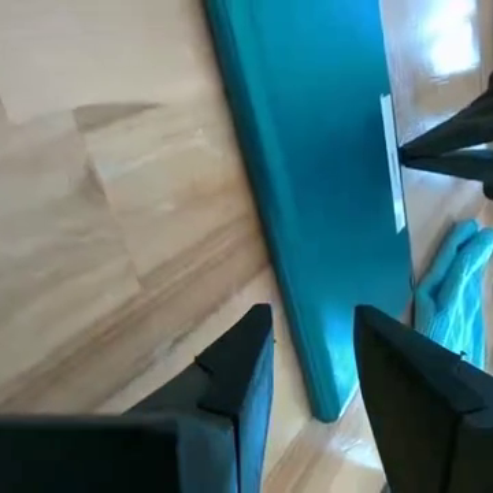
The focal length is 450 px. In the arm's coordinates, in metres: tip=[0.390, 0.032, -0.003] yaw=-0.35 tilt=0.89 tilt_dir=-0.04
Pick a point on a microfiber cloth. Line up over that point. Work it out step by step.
Microfiber cloth: at (448, 296)
Where the gripper would land: (232, 308)
Error right in the picture ≈ 0.196 m
Error up in the picture ≈ -0.031 m (as if seen from straight overhead; perspective puts the point's pixel above the landing spot)
Picture right, in the arm's axes = (cos(yaw), sin(yaw)) = (cos(-0.35), sin(-0.35)) = (0.939, -0.343)
Picture up, in the arm's axes = (-sin(yaw), cos(yaw)) = (0.343, 0.939)
Move = error right × picture right + error up × picture up = 0.196 × (0.939, -0.343) + (-0.031) × (0.343, 0.939) = (0.173, -0.096) m
New position = tip + move = (0.390, 0.032) + (0.173, -0.096) = (0.563, -0.064) m
Distance to move = √(0.173² + (-0.096)²) = 0.198 m
Lined up before moving (within 0.02 m)? 0.198 ≥ 0.02, so no
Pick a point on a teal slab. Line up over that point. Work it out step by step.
Teal slab: at (299, 48)
Where the gripper would land: (232, 308)
Error right in the picture ≈ 0.032 m
Error up in the picture ≈ 0.081 m
Picture right, in the arm's axes = (cos(yaw), sin(yaw)) = (cos(-0.35), sin(-0.35)) = (0.939, -0.343)
Picture up, in the arm's axes = (-sin(yaw), cos(yaw)) = (0.343, 0.939)
Move = error right × picture right + error up × picture up = 0.032 × (0.939, -0.343) + 0.081 × (0.343, 0.939) = (0.058, 0.065) m
New position = tip + move = (0.390, 0.032) + (0.058, 0.065) = (0.448, 0.097) m
Distance to move = √(0.058² + 0.065²) = 0.087 m
Lined up before moving (within 0.02 m)? 0.087 ≥ 0.02, so no
